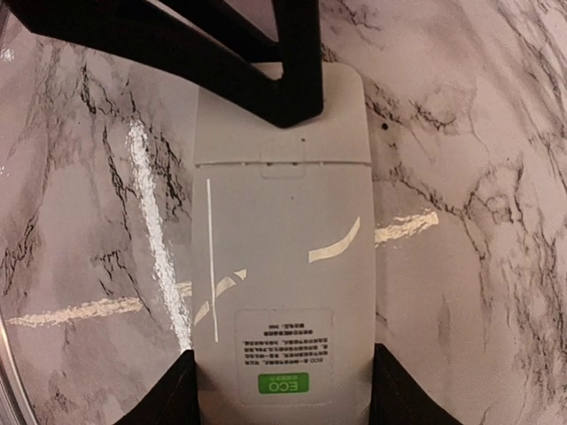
What's the z-distance of the point at column 371, row 212 from the camera? Round it.
Answer:
Approx. 9 cm.
How far is the point at column 371, row 212 to the point at column 281, row 385? Round it.
Answer:
Approx. 6 cm.
Not the pixel distance, the real one: how far is the point at column 236, row 13 from the point at column 378, row 261? Round it.
Answer:
Approx. 10 cm.
